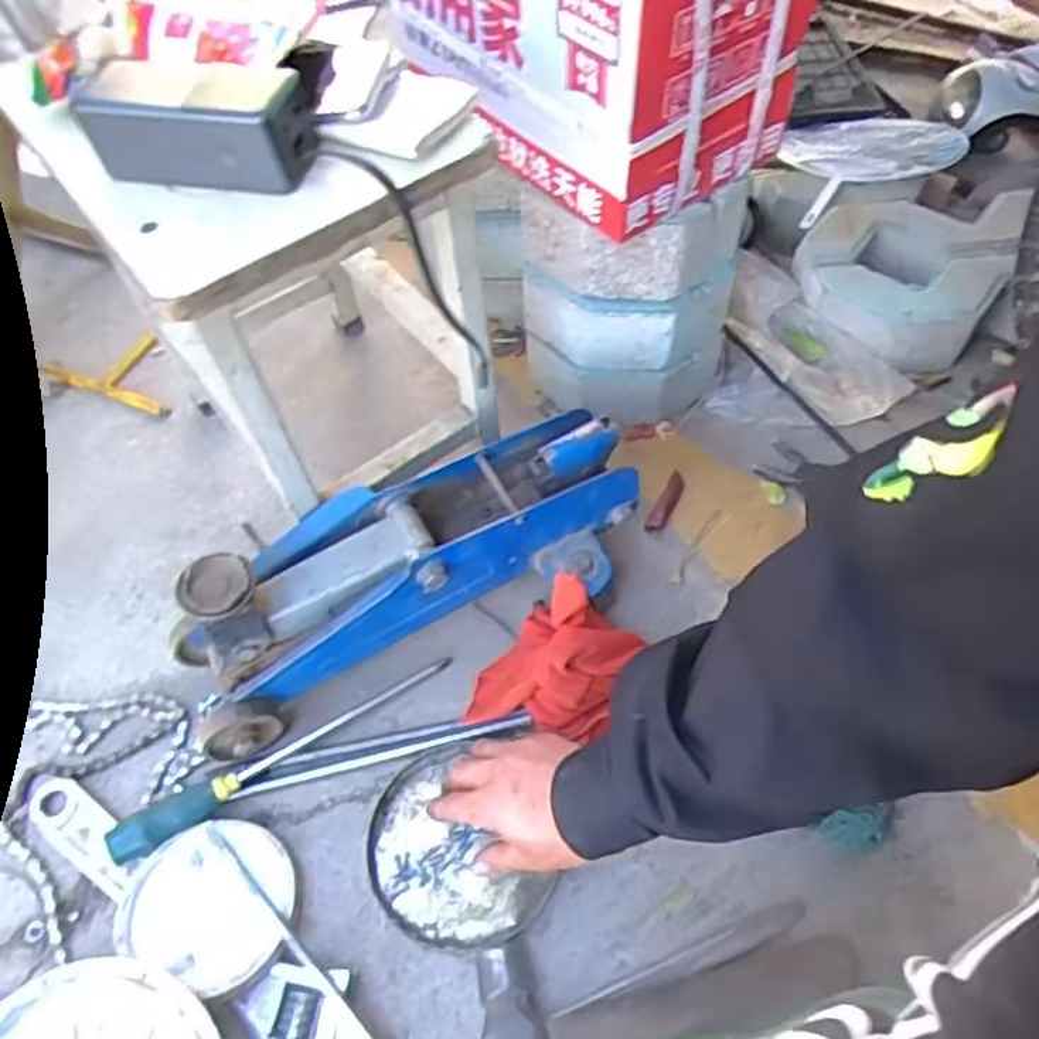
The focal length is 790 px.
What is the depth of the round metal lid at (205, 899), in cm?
57.8
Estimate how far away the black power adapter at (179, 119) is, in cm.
47.3
